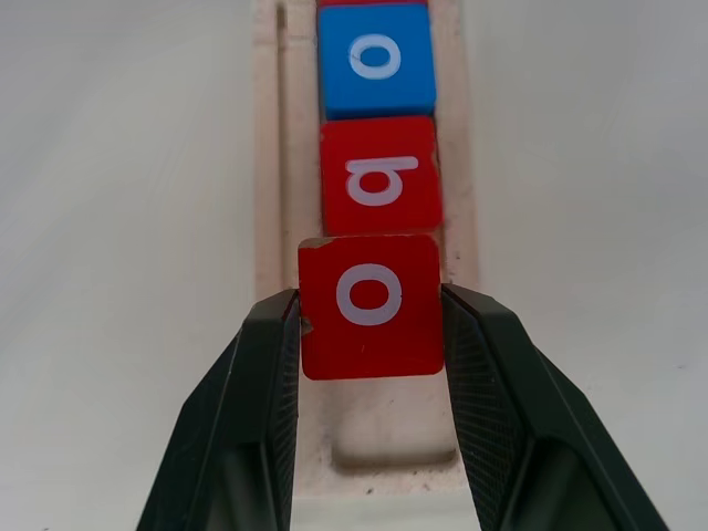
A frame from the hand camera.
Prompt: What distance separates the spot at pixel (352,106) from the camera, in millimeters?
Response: 113 millimeters.

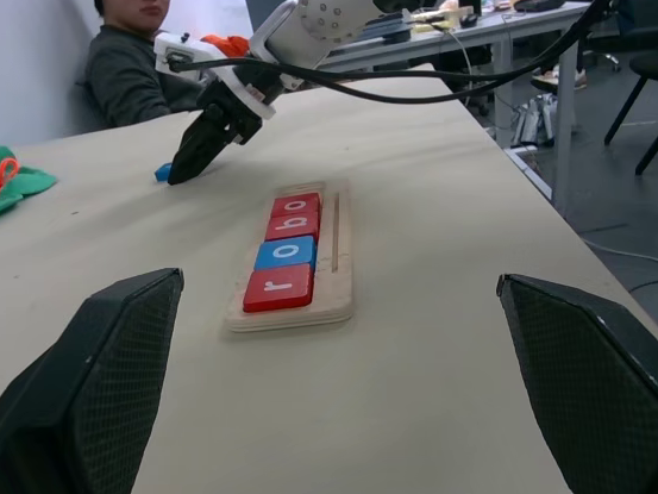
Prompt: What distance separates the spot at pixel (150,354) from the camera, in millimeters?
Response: 79 millimeters.

